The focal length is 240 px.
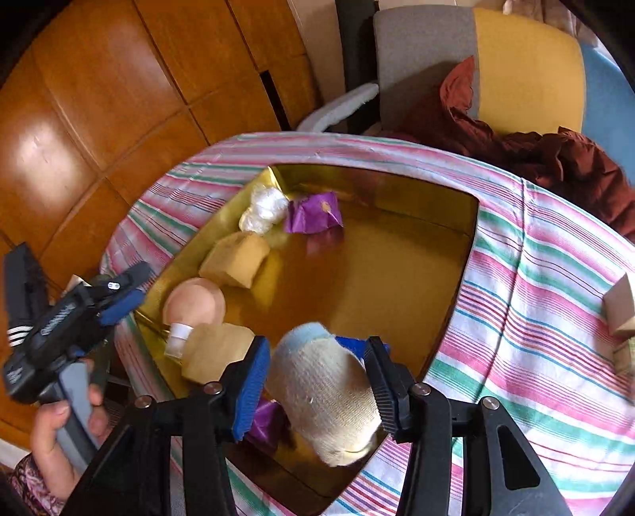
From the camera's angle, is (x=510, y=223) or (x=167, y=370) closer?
(x=167, y=370)

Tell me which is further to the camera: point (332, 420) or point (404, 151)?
point (404, 151)

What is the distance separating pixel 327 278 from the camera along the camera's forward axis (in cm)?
23.9

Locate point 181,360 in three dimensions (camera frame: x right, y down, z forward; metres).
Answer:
(-0.124, 0.078, 0.193)

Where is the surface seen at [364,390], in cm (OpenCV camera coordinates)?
(2.2, 5.2, 10.1)

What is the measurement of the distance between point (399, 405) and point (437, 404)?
1.3 cm

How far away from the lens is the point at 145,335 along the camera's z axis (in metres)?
0.206

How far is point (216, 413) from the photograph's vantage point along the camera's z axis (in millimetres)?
67

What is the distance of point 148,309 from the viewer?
0.781 feet

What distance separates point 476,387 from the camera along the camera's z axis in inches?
5.59

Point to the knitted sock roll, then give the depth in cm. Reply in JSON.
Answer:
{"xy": [325, 393], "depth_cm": 9.9}

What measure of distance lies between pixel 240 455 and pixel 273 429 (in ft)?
0.169

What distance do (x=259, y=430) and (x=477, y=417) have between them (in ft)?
0.448

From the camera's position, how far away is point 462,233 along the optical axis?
213mm

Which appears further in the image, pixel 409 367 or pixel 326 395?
pixel 409 367

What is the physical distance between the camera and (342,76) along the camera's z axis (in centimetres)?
93.2

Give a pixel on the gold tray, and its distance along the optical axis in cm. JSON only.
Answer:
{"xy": [464, 246], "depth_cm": 21.0}

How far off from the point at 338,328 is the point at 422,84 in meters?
0.864

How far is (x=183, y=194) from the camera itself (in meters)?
0.487
